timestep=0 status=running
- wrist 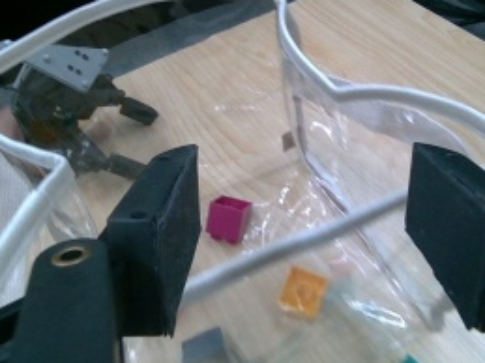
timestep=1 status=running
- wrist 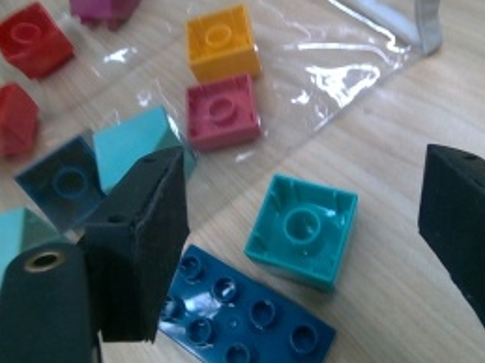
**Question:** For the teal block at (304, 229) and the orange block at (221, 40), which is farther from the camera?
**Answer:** The orange block

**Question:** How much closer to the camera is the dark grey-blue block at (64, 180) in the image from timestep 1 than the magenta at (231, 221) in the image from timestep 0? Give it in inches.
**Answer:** 7.3 in

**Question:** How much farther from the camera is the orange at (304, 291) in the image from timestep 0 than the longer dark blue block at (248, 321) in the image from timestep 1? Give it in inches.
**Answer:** 6.9 in

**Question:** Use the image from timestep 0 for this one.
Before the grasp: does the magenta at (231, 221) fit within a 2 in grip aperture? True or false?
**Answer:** True

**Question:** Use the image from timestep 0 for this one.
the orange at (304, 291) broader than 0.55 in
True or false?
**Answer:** True

